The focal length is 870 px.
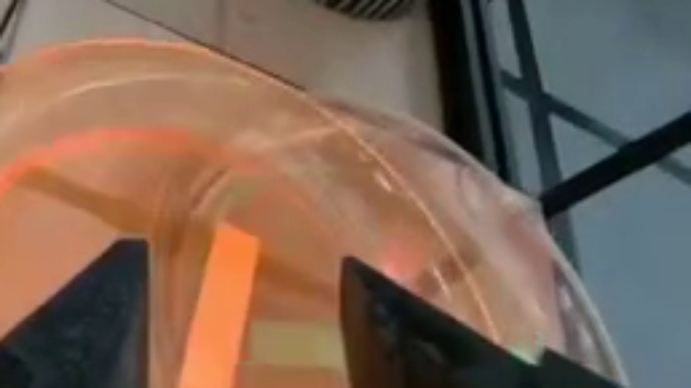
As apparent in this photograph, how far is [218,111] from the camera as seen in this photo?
22.0cm

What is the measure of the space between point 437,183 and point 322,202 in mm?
43

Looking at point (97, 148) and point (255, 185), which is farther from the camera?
point (255, 185)

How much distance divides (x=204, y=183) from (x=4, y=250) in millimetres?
55

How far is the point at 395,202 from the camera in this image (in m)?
0.248

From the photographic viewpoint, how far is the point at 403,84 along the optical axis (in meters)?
0.391

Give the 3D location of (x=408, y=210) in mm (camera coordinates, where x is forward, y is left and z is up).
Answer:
(250, -16, -4)

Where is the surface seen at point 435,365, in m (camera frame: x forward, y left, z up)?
(0.081, -0.007, -0.015)

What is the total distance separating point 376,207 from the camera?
0.799ft

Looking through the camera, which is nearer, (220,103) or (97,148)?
(97,148)

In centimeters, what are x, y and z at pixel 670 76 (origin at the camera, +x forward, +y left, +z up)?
(251.3, -83.2, 31.8)

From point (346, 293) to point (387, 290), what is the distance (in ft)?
0.040

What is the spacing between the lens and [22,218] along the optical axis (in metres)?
0.184

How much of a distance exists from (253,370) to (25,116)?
0.080 metres

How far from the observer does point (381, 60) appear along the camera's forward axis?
0.391 meters

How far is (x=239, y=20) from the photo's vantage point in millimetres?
348

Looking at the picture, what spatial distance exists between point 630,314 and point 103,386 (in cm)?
186.0

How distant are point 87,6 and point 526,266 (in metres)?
0.149

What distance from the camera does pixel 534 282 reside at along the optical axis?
0.276 meters

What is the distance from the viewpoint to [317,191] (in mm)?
234
